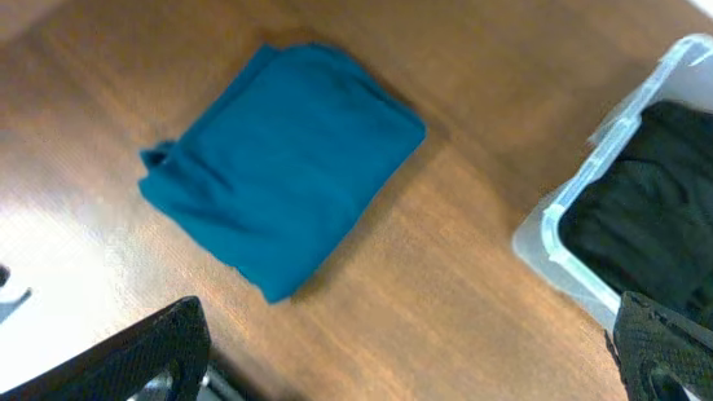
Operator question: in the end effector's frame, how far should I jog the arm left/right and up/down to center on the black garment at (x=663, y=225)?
right 23.2 centimeters; down 14.8 centimeters
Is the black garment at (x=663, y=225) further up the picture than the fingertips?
yes
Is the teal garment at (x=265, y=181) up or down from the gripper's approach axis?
down
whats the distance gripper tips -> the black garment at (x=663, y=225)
37.7 centimeters
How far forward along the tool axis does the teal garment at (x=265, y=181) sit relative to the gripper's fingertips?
28.5 centimeters
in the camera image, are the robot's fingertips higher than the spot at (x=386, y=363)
yes
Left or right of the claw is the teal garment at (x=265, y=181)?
left
